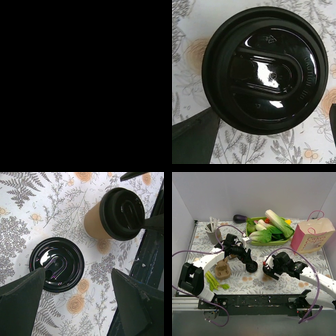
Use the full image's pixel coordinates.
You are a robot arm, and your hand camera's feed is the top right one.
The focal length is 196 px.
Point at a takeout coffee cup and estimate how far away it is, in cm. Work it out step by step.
Position in the image: (266, 68)
Edge pixels: (265, 6), (265, 134)
Apparent size = 134 - 6 = 128 px
Physical size ~ 8.3 cm
Depth = focal length * physical size / apparent size = 196 * 8.3 / 128 = 12.7 cm
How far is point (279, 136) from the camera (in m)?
0.25
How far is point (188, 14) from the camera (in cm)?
19.8
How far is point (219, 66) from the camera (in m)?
0.11
